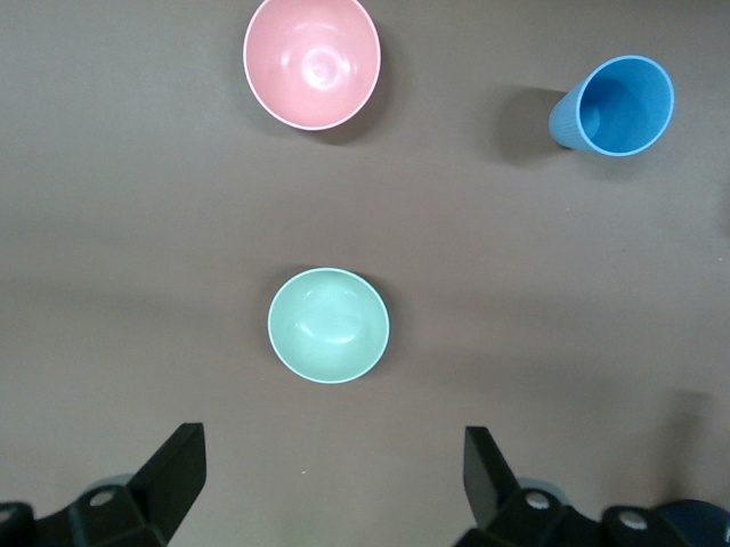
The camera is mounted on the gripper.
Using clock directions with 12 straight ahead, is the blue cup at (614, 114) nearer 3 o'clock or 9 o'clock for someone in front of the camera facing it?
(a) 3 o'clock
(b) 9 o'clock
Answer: (b)
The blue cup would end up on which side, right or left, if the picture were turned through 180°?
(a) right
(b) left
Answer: (b)
